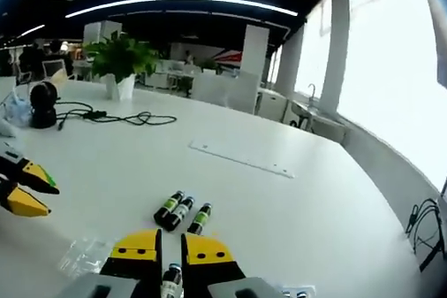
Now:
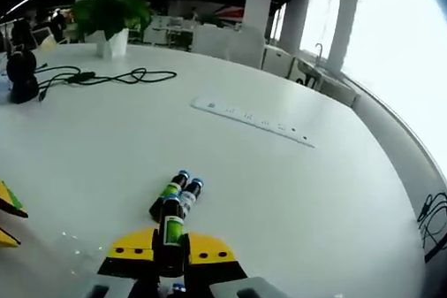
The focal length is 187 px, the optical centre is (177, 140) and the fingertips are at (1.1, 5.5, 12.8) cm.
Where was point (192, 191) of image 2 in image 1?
[186, 204]
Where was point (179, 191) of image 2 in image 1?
[177, 204]
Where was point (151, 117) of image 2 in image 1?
[155, 153]
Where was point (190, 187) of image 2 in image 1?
[185, 201]
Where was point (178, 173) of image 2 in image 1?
[176, 192]
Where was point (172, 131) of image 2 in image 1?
[173, 164]
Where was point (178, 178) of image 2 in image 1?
[176, 195]
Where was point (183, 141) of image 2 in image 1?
[181, 172]
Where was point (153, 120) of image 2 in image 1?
[157, 155]
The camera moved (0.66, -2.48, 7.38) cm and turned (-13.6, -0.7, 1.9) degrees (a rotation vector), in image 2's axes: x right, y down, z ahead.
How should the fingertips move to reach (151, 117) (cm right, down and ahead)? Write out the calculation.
Match in image 1: (155, 153)
Lens distortion: small
With the camera's turn undone = (155, 153) rotated by (13.6, 0.7, -1.9) degrees = (157, 109)
Shift in y = 109 − 117 = -8 px, too small to triangulate
Depth by eye ≈ 35.2 cm
Right of the camera = (x − centre x) × depth / focal length = (151 − 177) × 35.2 / 187 = -4.9 cm
Down from the camera = (y − centre y) × depth / focal length = (117 − 140) × 35.2 / 187 = -4.3 cm
Offset = (right, down, depth) − fingertips = (-4.9, -4.3, 35.2) − (1.1, 5.5, 12.8) = (-6.0, -9.8, 22.4) cm
Is that point where the fingertips would close? no
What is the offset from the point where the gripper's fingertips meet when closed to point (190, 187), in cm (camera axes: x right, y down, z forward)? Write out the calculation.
Match in image 1: (185, 201)
Lens distortion: too large to triangulate
Depth by eye ≈ 20.8 cm
Right of the camera = (x − centre x) × depth / focal length = (190 − 177) × 20.8 / 187 = 1.4 cm
Down from the camera = (y − centre y) × depth / focal length = (187 − 140) × 20.8 / 187 = 5.2 cm
Offset = (right, down, depth) − fingertips = (1.4, 5.2, 20.8) − (1.1, 5.5, 12.8) = (0.3, -0.3, 8.0) cm
Is that point where the fingertips would close? no
